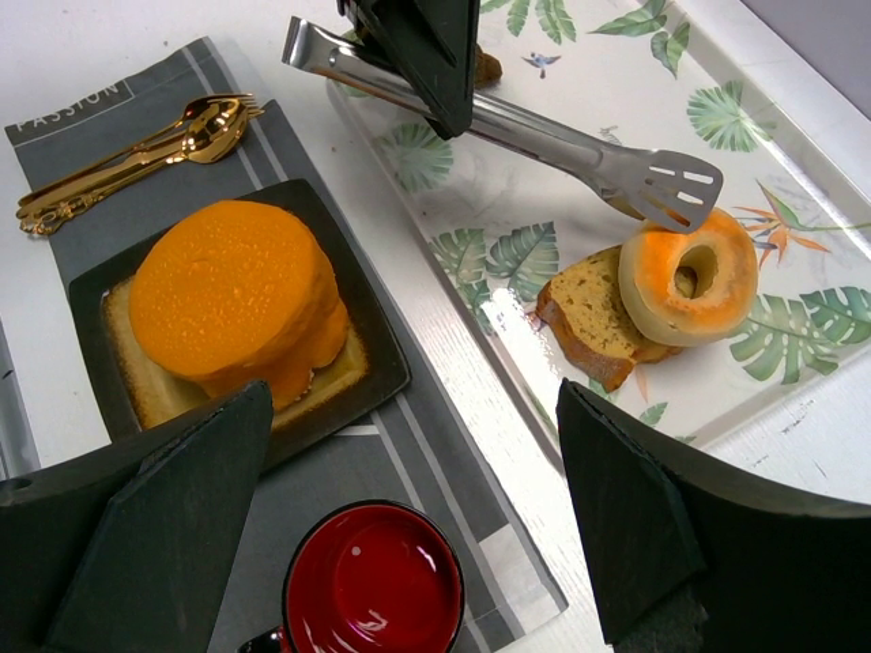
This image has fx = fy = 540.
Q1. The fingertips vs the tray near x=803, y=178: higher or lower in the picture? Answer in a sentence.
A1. The fingertips are lower in the picture.

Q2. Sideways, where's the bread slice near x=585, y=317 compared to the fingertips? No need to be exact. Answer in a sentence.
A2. Taken left-right from the claw, the bread slice near x=585, y=317 is located 106 mm right.

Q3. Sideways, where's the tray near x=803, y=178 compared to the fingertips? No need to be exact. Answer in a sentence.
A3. Taken left-right from the claw, the tray near x=803, y=178 is located 295 mm right.

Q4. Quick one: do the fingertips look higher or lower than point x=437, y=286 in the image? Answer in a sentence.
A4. In the image, the fingertips appear lower than point x=437, y=286.

